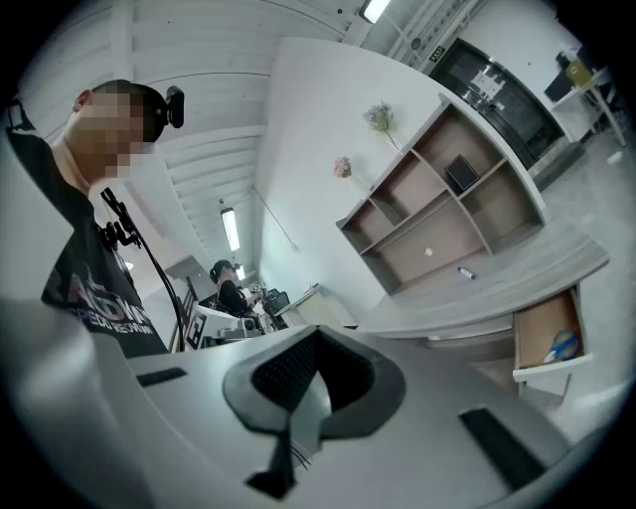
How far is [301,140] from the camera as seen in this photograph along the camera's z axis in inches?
36.89

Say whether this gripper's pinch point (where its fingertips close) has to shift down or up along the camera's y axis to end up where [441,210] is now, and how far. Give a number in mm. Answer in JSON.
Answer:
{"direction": "up", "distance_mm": 236}

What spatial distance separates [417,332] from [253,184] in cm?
225.8

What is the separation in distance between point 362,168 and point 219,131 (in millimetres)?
1315

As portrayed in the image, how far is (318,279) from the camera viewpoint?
5.124 ft

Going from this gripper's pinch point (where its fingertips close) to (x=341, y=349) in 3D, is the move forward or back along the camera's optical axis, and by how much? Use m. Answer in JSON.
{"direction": "back", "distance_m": 0.027}

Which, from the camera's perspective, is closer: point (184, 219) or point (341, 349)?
point (341, 349)

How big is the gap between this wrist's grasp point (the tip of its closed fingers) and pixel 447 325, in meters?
0.436

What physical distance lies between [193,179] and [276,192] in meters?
0.980

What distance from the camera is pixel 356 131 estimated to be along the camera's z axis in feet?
2.050

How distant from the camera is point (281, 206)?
1514 millimetres

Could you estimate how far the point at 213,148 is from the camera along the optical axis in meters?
1.130

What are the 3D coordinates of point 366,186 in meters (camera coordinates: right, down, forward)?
(0.244, -0.358, 0.731)

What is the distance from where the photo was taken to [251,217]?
7.744 ft

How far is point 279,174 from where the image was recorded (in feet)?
4.329

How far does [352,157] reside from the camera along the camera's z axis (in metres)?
0.719

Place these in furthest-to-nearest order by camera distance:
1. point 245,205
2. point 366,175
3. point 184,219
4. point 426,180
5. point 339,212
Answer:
1. point 245,205
2. point 184,219
3. point 339,212
4. point 366,175
5. point 426,180

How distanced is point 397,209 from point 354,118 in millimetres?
508

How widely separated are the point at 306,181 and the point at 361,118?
24.22 inches

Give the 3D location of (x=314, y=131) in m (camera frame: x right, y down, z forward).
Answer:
(-0.034, -0.799, 0.817)

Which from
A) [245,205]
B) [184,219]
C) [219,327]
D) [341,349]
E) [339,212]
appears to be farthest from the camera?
[245,205]

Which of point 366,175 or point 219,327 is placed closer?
point 219,327

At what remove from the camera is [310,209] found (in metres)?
1.194

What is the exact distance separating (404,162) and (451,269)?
1.607 feet

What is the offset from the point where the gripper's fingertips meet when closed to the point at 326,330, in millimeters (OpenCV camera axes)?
(11, -2, -11)

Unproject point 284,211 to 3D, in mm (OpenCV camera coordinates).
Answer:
(-363, -447, 1498)

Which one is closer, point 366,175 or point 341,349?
point 341,349
